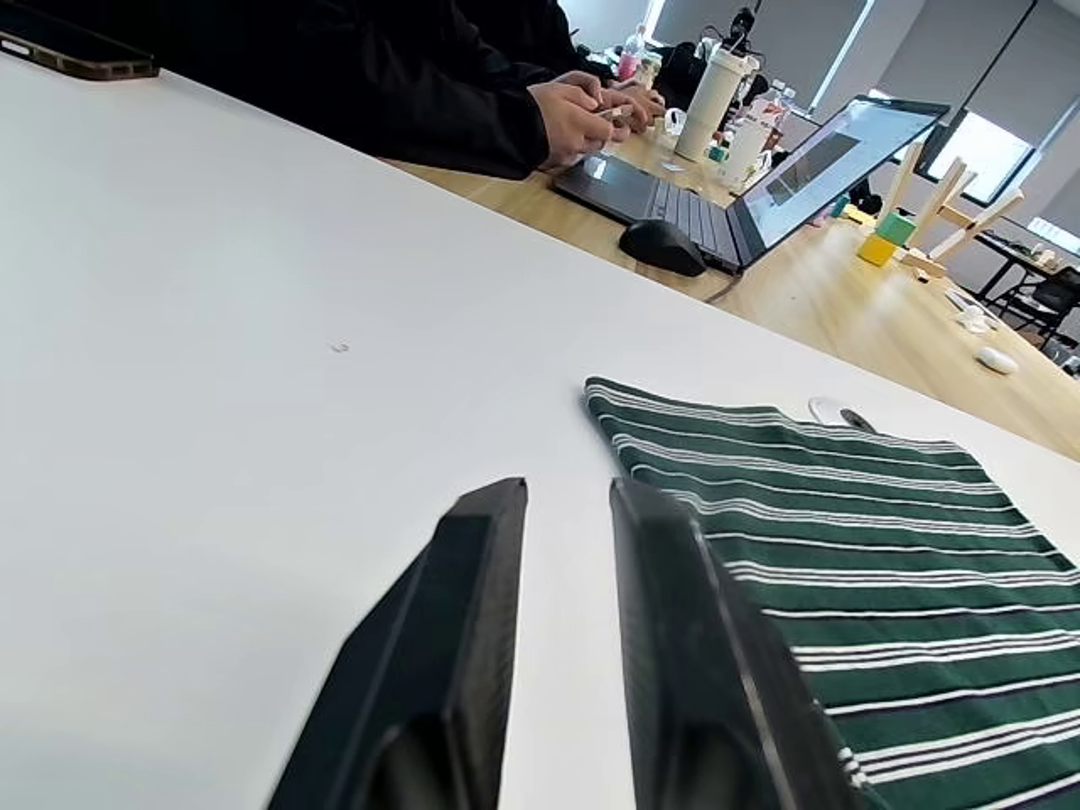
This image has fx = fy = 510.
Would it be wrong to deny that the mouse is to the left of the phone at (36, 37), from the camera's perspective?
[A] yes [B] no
B
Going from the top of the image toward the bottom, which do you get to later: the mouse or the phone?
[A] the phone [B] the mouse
B
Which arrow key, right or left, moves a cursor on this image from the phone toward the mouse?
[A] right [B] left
A
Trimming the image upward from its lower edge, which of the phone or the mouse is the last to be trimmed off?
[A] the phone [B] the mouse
A
